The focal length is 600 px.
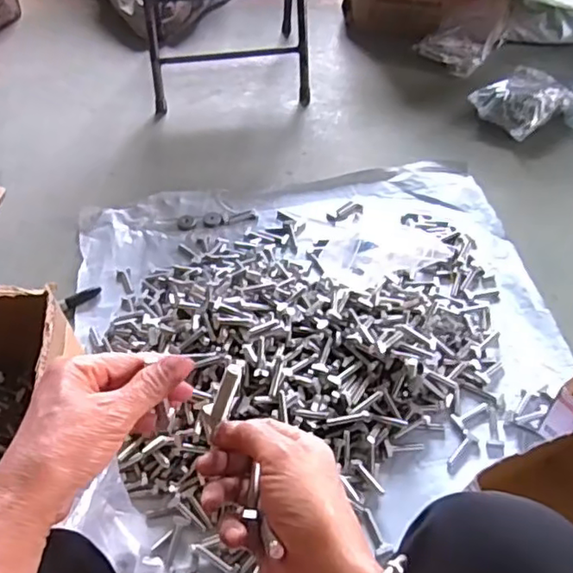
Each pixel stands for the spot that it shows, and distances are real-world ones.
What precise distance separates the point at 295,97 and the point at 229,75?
0.174 m

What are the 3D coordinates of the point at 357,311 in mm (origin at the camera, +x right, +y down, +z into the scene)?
(99, 36, 852)

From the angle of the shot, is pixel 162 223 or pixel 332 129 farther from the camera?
pixel 332 129

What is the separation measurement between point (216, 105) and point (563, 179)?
2.314ft

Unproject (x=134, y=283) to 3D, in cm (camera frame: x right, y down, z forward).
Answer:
(-24.6, -0.5, 96.2)

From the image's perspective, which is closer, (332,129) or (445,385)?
(445,385)

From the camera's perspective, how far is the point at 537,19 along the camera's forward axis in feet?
4.665

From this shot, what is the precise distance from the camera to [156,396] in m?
0.347

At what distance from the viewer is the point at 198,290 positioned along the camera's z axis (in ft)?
2.844

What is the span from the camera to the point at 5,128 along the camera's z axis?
1229 mm

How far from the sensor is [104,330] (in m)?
0.898

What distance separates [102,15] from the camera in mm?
1570

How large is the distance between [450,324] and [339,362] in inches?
7.05

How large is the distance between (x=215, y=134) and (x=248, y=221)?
276 millimetres

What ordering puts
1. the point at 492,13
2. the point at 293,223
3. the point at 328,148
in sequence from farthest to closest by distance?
the point at 492,13, the point at 328,148, the point at 293,223

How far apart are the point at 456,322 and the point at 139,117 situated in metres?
0.819

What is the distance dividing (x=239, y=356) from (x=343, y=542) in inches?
19.49

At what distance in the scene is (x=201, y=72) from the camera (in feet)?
4.505

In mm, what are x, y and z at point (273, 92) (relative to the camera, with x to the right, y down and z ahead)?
(-31, -423, 1326)

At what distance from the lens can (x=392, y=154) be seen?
1168mm

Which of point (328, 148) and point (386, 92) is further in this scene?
point (386, 92)

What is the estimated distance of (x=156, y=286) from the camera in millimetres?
948

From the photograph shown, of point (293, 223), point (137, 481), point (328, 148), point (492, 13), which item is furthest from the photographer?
point (492, 13)
